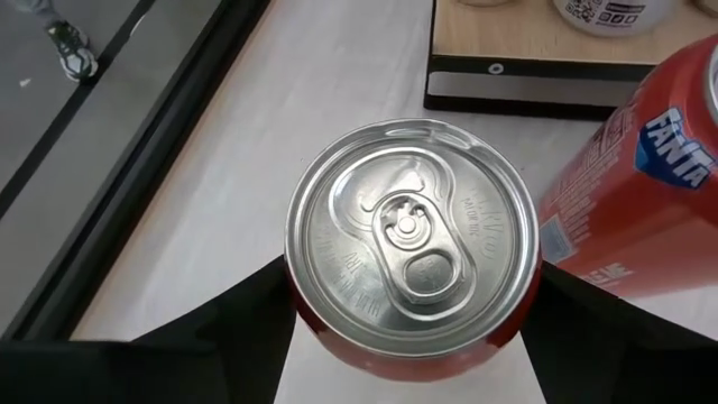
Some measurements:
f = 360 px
- distance from camera to the red can near column 414, row 260: 79 mm
- the surface at column 586, row 212 distance from the red can near column 414, row 260: 82 mm
- straight-line distance the surface at column 542, row 168 to the surface at column 246, row 385: 196 mm
- the surface at column 586, row 212 or the surface at column 211, row 162 farther away: The surface at column 211, row 162
- greater camera distance (the surface at column 246, row 385, the surface at column 542, row 168): The surface at column 542, row 168
